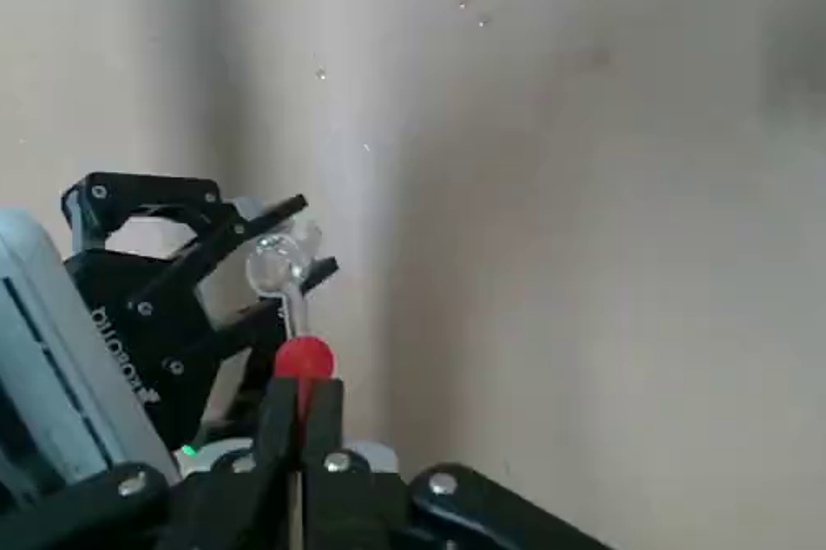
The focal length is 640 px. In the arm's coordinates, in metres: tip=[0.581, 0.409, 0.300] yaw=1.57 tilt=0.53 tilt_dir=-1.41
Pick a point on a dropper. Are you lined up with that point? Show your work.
Dropper: at (304, 358)
Spot straight below the gripper: (562, 190)
Offset right in the image ≈ -0.006 m
Offset up in the image ≈ 0.009 m, ignoring height (the point only appears below the landing spot because of the viewpoint)
Image right, in the arm's axes = (cos(yaw), sin(yaw)) = (cos(1.57), sin(1.57)) = (0.001, 1.000)
Image up, in the arm's axes = (-sin(yaw), cos(yaw)) = (-1.000, 0.001)
Move = offset right × image right + offset up × image up = -0.006 × (0.001, 1.000) + 0.009 × (-1.000, 0.001) = (-0.009, -0.006) m
Target = tip + move = (0.581, 0.409) + (-0.009, -0.006) = (0.572, 0.403) m
Distance to move = √((-0.009)² + (-0.006)²) = 0.011 m
Lined up (within 0.02 m)? 0.011 < 0.02, so yes
